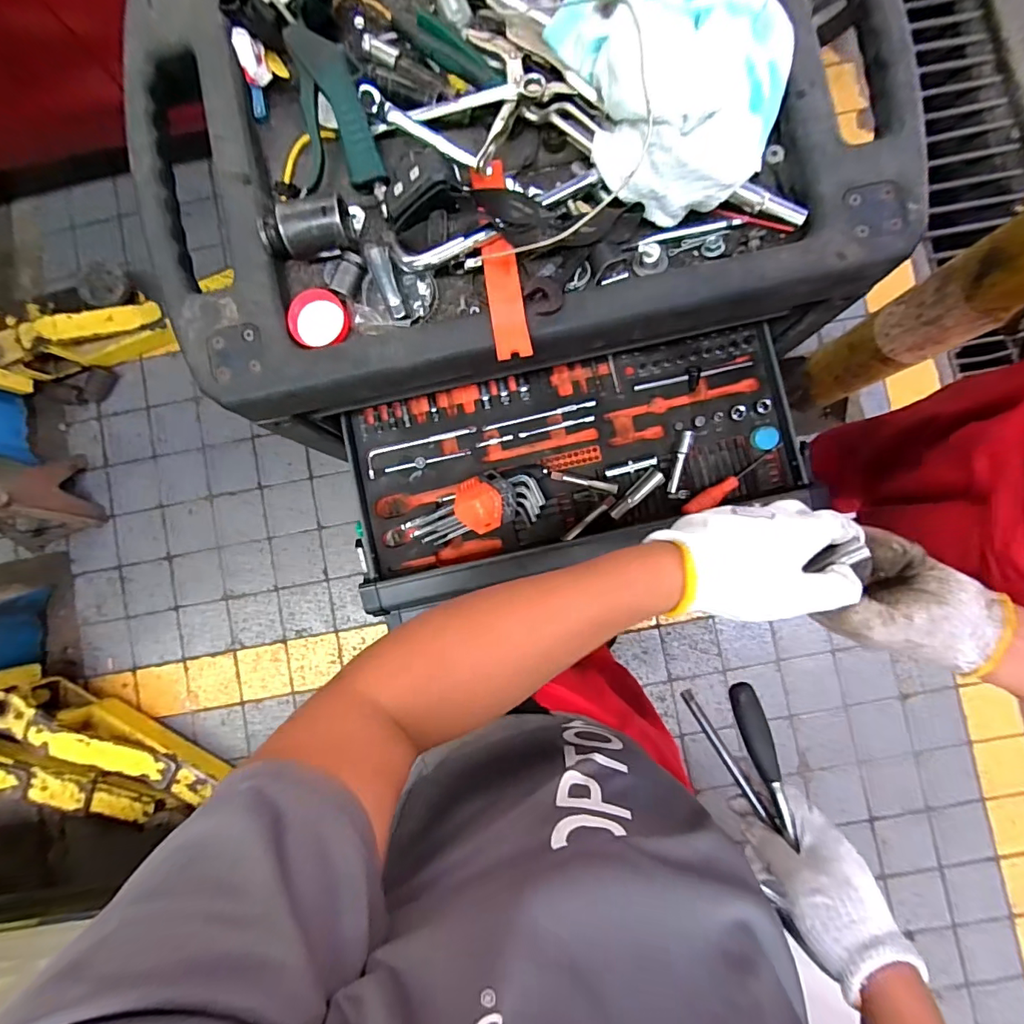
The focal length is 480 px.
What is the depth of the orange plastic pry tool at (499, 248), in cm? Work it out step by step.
Edges: (484, 170), (514, 358)
Actual size parallel to the image plane ≈ 17.0 cm
Size in the image = √((514 − 484)² + (358 − 170)²) = 190 px
Depth = focal length × actual size ÷ size in the image = 480 × 17.0 ÷ 190 = 42.9 cm
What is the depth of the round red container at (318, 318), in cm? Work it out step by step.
Edges: (286, 318), (350, 318)
Actual size parallel to the image plane ≈ 6.2 cm
Size in the image = 350 − 286 = 64 px
Depth = focal length × actual size ÷ size in the image = 480 × 6.2 ÷ 64 = 46.5 cm
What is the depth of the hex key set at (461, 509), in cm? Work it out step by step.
Edges: (390, 533), (545, 499)
Actual size parallel to the image plane ≈ 19.6 cm
Size in the image = √((545 − 390)² + (533 − 499)²) = 159 px
Depth = focal length × actual size ÷ size in the image = 480 × 19.6 ÷ 159 = 59.2 cm
